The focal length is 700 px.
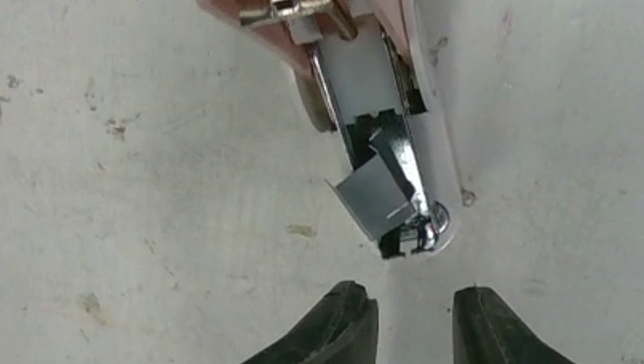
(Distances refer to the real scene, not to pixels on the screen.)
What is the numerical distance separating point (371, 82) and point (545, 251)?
0.07 m

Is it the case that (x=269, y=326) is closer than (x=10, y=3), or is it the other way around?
(x=10, y=3)

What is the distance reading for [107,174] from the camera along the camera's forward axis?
0.606 ft

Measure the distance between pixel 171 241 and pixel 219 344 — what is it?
34mm

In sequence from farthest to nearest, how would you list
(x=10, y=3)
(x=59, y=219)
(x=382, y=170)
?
(x=59, y=219), (x=10, y=3), (x=382, y=170)

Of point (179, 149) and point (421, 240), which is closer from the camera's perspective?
point (421, 240)

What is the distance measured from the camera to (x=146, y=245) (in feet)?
0.63

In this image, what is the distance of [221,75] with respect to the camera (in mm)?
169

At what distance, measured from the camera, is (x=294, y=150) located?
0.17 meters

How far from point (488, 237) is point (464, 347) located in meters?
0.05

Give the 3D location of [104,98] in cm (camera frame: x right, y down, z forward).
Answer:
(-5.1, -2.0, 17.6)

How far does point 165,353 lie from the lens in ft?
0.68

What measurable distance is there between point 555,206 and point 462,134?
0.100ft

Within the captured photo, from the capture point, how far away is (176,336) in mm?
203

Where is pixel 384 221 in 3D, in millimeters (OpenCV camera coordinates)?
(14, 9, 150)

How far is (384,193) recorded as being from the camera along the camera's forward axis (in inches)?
5.84

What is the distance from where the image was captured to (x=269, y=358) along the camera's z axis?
10.0 centimetres

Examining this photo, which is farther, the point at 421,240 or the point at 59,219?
the point at 59,219

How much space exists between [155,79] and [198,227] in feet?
0.13

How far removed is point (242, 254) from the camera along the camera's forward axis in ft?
0.62

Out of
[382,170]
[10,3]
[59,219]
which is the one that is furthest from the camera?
[59,219]

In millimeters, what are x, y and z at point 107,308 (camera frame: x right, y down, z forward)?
(-59, 36, 202)
